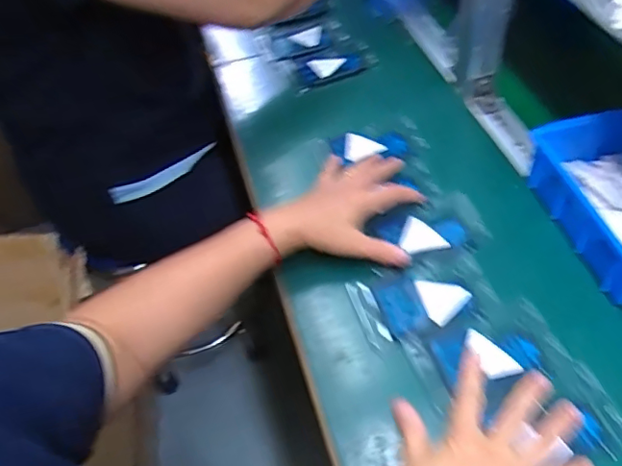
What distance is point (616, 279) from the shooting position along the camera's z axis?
1.550 feet

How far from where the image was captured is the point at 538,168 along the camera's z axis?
1.870ft

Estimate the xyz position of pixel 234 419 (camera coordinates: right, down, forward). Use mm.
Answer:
(-167, 410, 1204)

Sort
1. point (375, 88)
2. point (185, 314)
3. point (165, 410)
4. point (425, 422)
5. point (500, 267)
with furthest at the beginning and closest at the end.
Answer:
1. point (165, 410)
2. point (375, 88)
3. point (500, 267)
4. point (185, 314)
5. point (425, 422)

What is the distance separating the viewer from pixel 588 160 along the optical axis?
22.94 inches

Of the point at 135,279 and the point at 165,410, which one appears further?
the point at 165,410

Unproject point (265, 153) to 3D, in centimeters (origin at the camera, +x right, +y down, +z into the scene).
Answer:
(-7.1, -12.7, 88.3)

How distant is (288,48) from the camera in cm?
80.8

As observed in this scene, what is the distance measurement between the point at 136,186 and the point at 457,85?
492 mm

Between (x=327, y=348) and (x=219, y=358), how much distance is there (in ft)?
2.71

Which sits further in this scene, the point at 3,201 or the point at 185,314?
the point at 3,201

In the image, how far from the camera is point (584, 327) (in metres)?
0.49

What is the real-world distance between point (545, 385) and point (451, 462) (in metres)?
0.11

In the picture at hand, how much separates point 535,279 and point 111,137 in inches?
25.10

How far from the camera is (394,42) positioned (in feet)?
2.59

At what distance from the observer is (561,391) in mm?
438

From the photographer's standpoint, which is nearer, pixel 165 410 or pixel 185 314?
pixel 185 314

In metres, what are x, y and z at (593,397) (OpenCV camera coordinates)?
(0.233, 0.135, 0.437)

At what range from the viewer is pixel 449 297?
514 mm

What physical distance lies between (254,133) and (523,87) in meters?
0.43

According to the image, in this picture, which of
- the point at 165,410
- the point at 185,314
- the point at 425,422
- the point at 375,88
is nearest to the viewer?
the point at 425,422

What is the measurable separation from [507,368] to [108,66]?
646 millimetres

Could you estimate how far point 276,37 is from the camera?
2.734ft
